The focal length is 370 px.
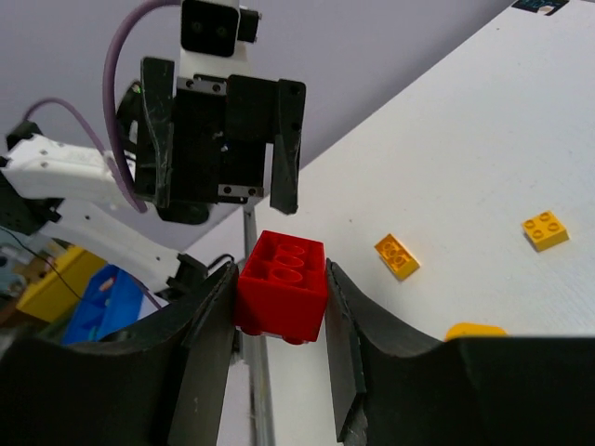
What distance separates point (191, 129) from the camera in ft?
0.903

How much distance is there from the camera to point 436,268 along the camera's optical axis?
46.9 cm

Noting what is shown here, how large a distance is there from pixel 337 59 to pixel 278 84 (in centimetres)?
53.1

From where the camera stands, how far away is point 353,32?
0.717m

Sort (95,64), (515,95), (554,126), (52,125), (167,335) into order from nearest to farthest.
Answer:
(167,335), (554,126), (515,95), (95,64), (52,125)

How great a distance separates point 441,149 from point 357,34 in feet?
1.018

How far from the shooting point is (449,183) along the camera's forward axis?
53.6 centimetres

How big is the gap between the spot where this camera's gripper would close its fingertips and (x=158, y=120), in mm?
150

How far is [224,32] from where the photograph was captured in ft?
0.900

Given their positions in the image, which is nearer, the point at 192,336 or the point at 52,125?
the point at 192,336

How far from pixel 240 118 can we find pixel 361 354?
247 millimetres

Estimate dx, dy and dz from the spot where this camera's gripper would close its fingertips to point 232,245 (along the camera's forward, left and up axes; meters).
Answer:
(0.686, 0.142, -0.023)

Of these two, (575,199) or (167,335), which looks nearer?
(167,335)

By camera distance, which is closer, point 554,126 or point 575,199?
point 575,199

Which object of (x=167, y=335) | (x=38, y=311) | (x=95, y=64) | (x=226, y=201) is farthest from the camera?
(x=38, y=311)

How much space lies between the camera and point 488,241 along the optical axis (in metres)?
0.444

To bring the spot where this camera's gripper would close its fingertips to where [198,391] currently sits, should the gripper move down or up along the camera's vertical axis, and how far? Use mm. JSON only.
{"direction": "down", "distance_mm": 21}

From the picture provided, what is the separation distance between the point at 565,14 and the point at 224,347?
75.0 cm

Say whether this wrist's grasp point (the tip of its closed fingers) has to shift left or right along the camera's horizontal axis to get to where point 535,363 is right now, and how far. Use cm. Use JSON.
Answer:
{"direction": "right", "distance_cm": 2.8}

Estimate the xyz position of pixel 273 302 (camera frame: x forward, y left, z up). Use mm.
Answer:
(125, 8, -25)

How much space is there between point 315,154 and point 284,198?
65.0 centimetres

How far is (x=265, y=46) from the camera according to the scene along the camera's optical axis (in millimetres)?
712

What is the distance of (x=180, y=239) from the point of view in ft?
3.172

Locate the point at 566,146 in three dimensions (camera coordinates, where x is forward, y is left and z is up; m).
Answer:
(0.447, -0.334, 0.102)

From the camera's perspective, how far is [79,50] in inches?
26.26

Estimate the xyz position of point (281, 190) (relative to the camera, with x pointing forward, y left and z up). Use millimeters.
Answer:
(246, 11, 26)
